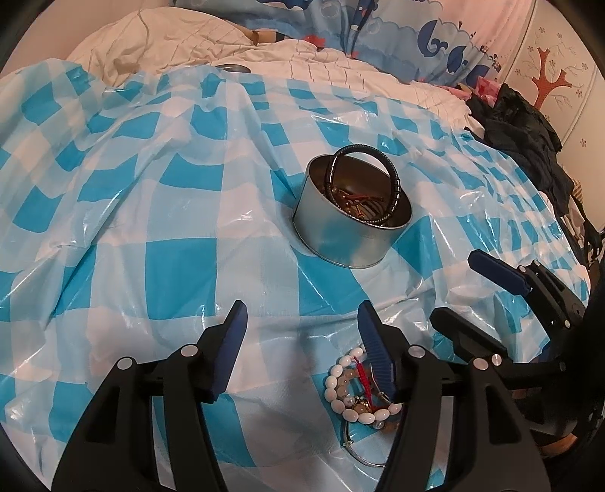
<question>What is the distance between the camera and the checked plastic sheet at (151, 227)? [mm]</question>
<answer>147 millimeters</answer>
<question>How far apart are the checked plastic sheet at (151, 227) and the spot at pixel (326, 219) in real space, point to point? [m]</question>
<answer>0.131 meters</answer>
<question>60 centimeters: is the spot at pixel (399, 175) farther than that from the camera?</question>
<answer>no</answer>
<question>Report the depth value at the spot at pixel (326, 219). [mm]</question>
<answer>167 millimeters</answer>
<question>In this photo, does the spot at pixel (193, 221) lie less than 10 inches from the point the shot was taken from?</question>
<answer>yes</answer>
